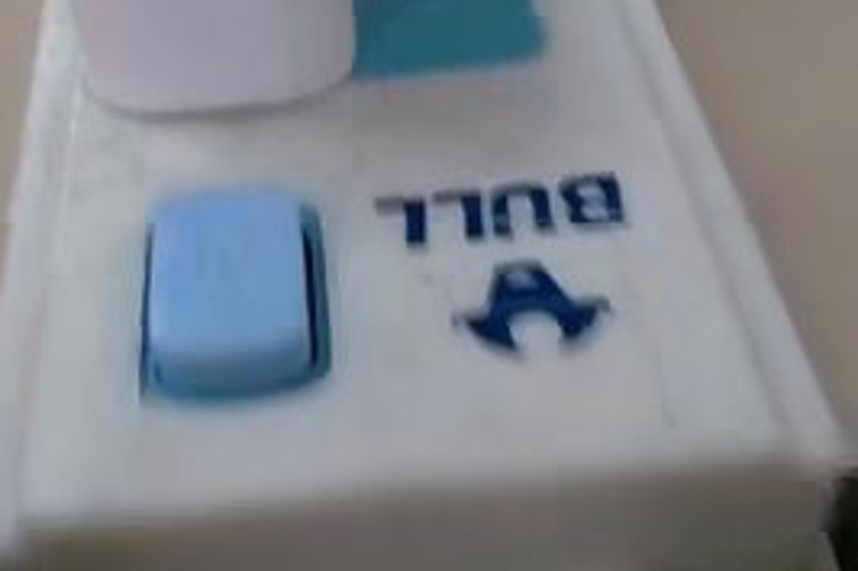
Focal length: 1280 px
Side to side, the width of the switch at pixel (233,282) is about 1 centimetre.
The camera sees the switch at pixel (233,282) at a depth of 9 centimetres.
